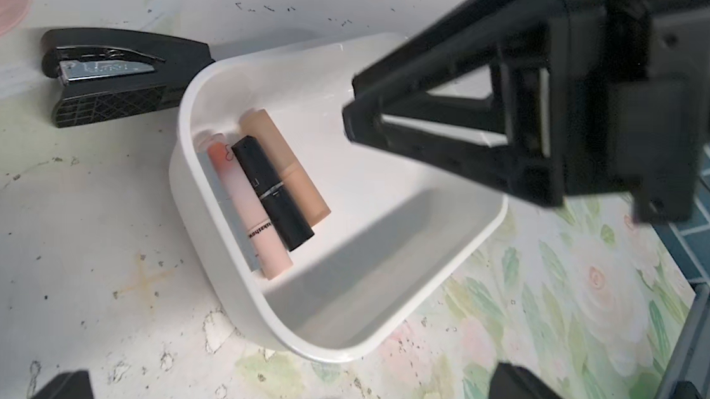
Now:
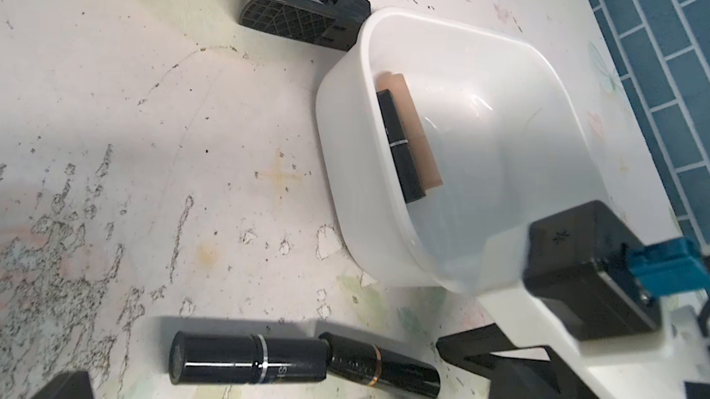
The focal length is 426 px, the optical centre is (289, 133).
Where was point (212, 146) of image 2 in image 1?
[51, 288]
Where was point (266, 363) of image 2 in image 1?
out of view
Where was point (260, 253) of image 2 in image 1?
[138, 381]
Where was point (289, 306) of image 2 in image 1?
out of view
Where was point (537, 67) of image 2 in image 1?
hidden
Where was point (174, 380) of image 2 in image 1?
out of view
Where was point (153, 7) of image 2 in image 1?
out of view
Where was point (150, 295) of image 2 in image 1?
out of view
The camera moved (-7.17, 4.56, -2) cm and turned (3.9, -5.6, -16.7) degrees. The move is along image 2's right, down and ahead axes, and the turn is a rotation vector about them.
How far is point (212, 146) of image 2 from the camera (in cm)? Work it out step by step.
In image 1: (51, 288)
Lens distortion: small, but non-square pixels can throw off triangulation
Depth ≈ 24.1 cm
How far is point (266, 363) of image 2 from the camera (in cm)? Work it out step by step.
In image 1: out of view, so can't triangulate
Depth ≈ 19.9 cm
